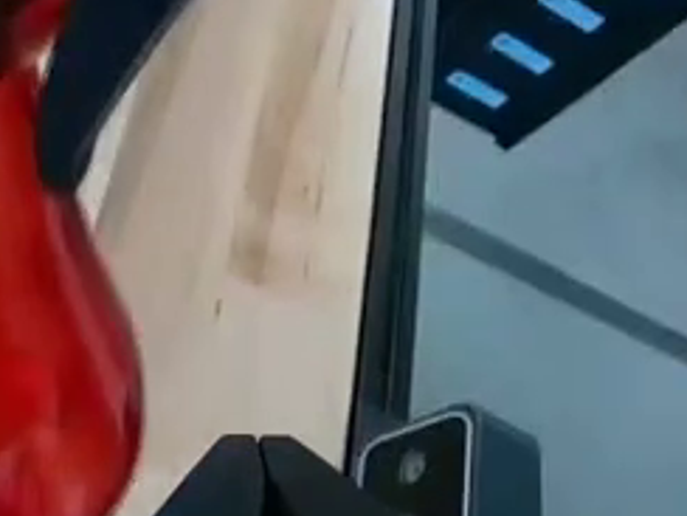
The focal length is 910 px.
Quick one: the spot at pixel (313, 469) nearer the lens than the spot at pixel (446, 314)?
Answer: yes
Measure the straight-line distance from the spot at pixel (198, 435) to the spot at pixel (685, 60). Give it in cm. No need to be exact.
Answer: 257 cm
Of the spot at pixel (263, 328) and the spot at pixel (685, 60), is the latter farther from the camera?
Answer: yes
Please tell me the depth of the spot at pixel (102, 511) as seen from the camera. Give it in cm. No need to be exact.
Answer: 14 cm
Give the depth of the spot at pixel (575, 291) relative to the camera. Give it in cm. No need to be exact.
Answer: 188 cm
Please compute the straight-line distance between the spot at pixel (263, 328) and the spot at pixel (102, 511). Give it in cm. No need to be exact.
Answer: 15 cm
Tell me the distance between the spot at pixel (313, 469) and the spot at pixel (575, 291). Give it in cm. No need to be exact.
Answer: 184 cm
